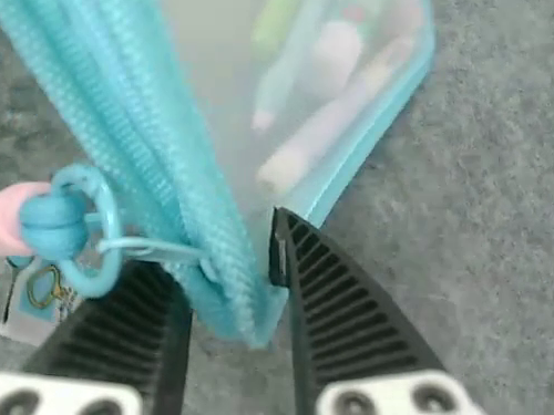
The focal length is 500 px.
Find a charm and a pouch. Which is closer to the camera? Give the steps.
Charm: at (23, 220), depth ≈ 8.4 cm
Pouch: at (247, 17), depth ≈ 16.9 cm
Comparison: 8.4 < 16.9
Closer: charm
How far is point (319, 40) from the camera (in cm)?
19.3
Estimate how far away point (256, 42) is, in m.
0.17
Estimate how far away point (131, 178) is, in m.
0.09
